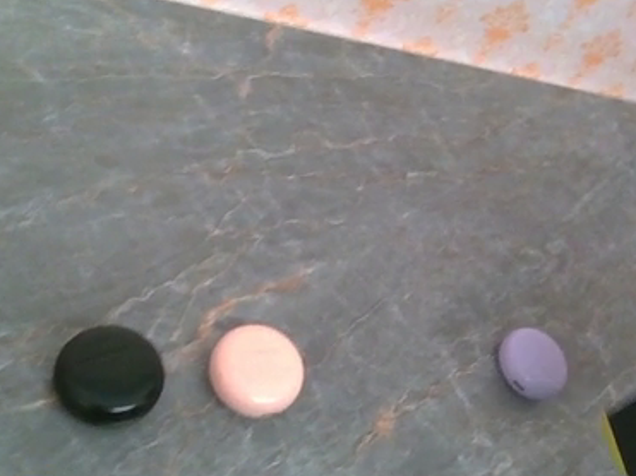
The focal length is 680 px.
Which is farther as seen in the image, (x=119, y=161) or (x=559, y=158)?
(x=559, y=158)

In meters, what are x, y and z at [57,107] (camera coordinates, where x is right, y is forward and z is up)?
(-0.155, 0.417, 0.078)

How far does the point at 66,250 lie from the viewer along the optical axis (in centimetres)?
36.2

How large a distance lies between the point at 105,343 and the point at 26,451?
0.06 m

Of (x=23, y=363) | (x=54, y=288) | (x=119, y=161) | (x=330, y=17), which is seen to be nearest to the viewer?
(x=23, y=363)

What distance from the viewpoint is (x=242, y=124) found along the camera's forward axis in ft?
1.55

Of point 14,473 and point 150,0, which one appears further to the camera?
point 150,0

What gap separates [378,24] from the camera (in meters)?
0.62

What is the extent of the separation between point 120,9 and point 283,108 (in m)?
0.13

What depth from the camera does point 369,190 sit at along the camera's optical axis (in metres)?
0.49

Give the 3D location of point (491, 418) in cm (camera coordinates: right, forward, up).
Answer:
(10.8, 40.9, -11.3)

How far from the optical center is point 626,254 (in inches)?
22.80

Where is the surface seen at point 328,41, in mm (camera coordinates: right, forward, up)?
(10, 578, 165)

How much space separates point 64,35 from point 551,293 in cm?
38.8

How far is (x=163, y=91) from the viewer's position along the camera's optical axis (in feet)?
1.52

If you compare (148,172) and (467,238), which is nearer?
(148,172)

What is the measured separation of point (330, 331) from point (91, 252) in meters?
0.14

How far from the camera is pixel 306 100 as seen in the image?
51.8cm

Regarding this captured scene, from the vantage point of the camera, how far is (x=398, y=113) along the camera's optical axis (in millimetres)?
559

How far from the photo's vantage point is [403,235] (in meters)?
0.47

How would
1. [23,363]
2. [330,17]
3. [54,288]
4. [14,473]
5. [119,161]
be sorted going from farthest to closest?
[330,17] > [119,161] > [54,288] > [23,363] > [14,473]

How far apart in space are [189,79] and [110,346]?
0.23 meters

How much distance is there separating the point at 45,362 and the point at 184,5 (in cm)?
31.0
